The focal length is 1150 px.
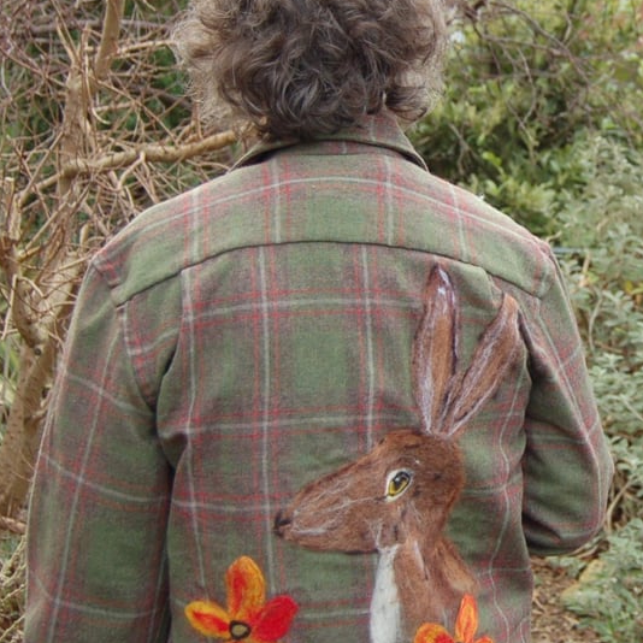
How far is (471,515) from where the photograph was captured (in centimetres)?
176

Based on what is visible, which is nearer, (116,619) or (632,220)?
(116,619)

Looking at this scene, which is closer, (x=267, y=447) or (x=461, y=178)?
(x=267, y=447)

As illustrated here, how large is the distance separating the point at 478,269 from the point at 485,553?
454mm

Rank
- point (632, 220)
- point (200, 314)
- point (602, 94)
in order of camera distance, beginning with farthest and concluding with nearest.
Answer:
1. point (602, 94)
2. point (632, 220)
3. point (200, 314)

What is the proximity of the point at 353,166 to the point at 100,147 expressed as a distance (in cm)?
184

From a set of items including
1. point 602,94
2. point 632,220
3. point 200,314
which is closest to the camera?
point 200,314

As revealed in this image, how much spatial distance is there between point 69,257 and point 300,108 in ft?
5.81

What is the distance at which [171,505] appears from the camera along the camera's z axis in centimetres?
172

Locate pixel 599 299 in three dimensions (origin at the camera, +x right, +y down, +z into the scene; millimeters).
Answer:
(1104, -89, 4572)

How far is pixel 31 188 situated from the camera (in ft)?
10.0

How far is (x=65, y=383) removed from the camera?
1.71 m

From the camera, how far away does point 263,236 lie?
1.64 metres

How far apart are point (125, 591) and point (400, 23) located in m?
0.94

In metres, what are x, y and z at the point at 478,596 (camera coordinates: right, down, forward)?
(0.24, 0.43, 1.79)

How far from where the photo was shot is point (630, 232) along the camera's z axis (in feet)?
16.3

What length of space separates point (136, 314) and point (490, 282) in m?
0.52

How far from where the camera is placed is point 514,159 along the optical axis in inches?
244

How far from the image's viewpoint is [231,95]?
1.74 meters

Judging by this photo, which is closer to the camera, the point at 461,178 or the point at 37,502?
the point at 37,502

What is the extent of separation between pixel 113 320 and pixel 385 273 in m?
0.40

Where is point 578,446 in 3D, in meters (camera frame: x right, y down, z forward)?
(0.41, 0.20, 1.85)

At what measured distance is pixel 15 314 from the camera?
115 inches
